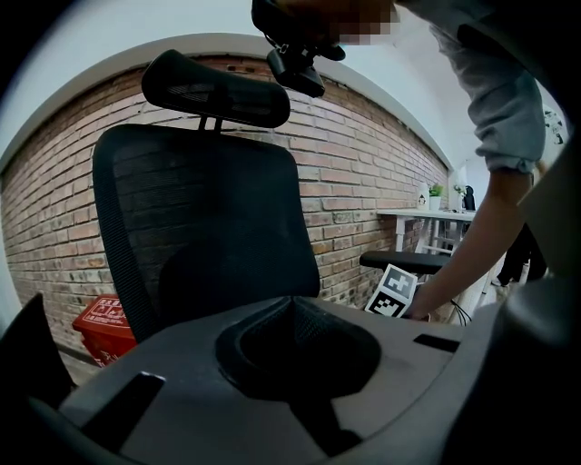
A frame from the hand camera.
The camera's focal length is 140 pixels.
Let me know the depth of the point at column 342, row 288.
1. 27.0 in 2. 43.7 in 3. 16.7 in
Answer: 1
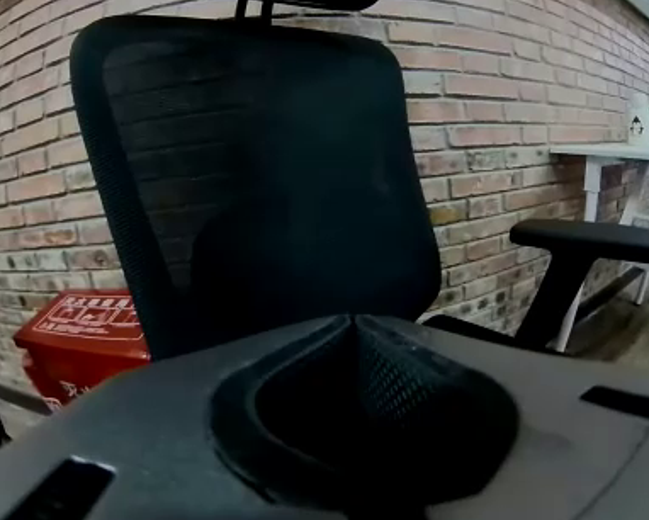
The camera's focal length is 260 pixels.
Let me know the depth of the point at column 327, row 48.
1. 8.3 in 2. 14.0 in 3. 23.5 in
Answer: 2
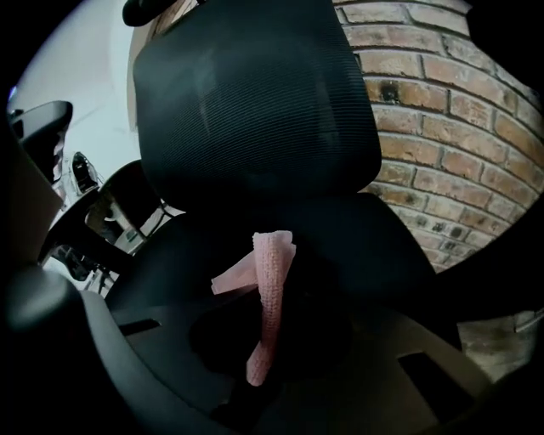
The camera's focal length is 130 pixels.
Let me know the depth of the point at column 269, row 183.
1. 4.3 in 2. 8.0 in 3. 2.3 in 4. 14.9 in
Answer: 2
